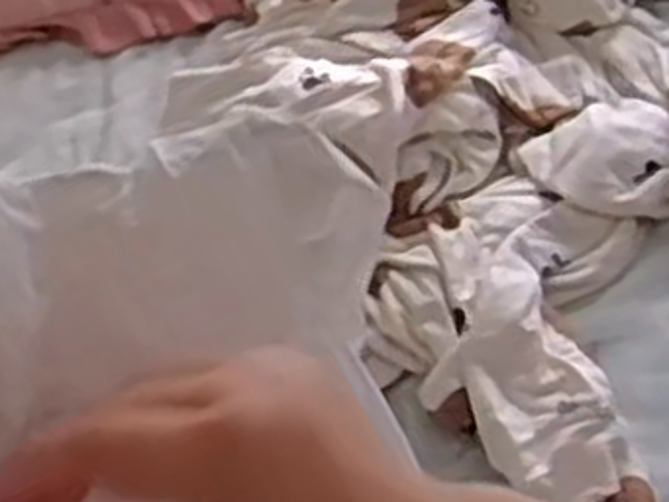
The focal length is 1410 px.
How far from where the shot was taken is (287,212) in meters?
0.508

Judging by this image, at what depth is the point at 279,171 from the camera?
49.8cm

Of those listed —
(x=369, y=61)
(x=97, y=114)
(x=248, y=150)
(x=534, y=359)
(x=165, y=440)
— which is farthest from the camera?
(x=97, y=114)

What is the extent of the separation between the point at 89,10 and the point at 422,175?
53.5 cm

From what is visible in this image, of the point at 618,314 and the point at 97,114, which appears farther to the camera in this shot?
the point at 97,114

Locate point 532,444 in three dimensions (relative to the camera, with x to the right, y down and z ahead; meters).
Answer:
(0.166, 0.161, 1.181)

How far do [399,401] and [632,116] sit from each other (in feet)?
1.315

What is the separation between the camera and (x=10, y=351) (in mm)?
403

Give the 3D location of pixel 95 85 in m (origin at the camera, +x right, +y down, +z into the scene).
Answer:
(-0.271, -0.188, 1.606)

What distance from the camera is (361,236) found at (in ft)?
1.896

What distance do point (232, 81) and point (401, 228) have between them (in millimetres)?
227

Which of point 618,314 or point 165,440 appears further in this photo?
point 618,314

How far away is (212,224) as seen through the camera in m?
0.469

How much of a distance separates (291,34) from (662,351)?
0.497 m

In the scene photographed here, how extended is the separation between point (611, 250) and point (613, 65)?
30.7 cm

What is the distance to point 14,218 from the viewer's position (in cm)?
41.2

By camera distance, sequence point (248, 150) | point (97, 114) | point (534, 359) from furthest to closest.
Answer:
point (97, 114) > point (534, 359) > point (248, 150)

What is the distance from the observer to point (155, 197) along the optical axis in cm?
44.5

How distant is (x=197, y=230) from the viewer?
461 millimetres

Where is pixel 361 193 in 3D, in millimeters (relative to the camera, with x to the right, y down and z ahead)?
(11, -23, 568)

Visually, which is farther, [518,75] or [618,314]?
[518,75]

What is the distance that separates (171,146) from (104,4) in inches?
49.90

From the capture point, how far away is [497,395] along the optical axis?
1206 millimetres
